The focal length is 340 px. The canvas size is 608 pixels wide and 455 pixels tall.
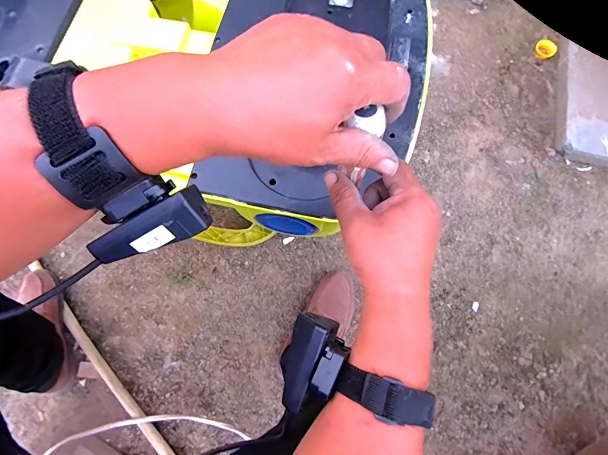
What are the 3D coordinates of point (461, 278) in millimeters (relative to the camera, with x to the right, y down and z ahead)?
(367, 119, 792)

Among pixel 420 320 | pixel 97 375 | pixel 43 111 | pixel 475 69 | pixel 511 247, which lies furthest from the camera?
pixel 475 69

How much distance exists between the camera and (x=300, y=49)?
0.614 feet

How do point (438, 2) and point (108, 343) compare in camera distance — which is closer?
point (108, 343)

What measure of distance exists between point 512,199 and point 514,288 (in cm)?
22.2

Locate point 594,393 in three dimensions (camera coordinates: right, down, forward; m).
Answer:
(0.613, 0.351, 0.718)

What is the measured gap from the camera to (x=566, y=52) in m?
0.933

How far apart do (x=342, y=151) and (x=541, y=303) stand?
2.529 ft

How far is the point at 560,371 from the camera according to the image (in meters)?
0.741

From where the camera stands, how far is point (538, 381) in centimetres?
73.1

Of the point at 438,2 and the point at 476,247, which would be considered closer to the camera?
the point at 476,247

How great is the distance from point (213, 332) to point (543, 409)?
0.719 meters

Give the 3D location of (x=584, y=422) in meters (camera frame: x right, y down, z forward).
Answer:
(0.575, 0.401, 0.697)

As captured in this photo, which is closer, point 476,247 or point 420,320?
point 420,320

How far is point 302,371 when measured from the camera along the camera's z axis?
10.02 inches

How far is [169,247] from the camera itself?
0.827 metres

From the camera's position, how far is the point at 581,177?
0.854m

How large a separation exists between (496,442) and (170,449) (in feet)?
2.178

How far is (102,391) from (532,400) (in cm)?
91.5

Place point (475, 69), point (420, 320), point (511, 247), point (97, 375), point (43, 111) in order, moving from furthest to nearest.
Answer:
point (475, 69)
point (511, 247)
point (97, 375)
point (420, 320)
point (43, 111)

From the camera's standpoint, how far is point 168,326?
0.766 m

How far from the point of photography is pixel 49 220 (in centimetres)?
18.7

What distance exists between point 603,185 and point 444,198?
0.404 metres
